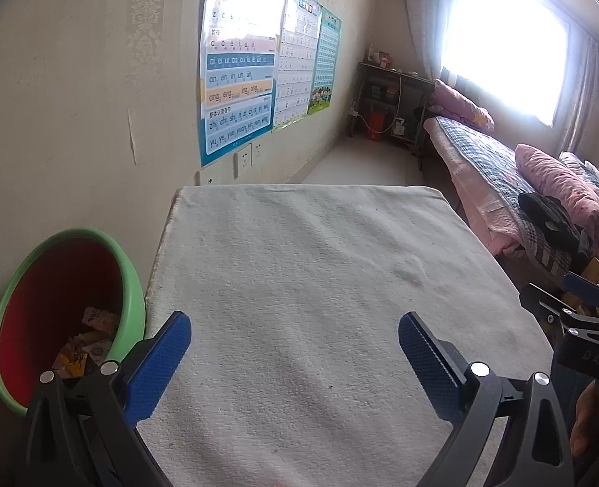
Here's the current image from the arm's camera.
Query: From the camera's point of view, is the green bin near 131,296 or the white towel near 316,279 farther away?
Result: the white towel
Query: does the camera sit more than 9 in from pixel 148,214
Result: yes
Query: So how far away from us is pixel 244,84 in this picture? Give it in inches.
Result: 24.6 in
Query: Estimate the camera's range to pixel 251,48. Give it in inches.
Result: 22.4 in
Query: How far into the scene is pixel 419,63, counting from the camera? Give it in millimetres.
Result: 1848 mm
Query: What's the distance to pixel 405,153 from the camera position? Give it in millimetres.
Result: 2133 mm
